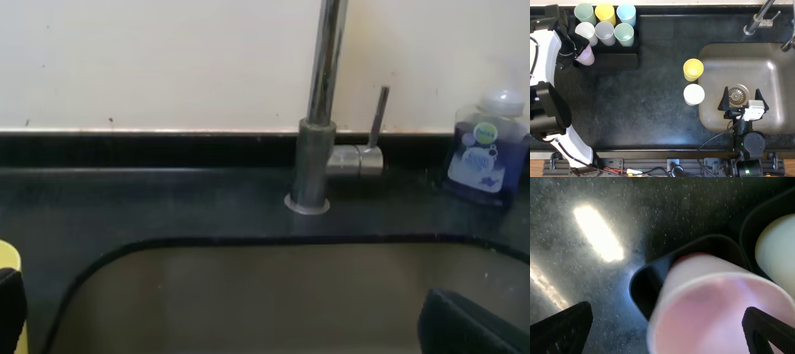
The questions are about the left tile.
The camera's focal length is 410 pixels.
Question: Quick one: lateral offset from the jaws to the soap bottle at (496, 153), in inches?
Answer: Best guess: 11.3 in to the right.

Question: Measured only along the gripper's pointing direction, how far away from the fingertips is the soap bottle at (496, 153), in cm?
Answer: About 31.6 cm along the axis.

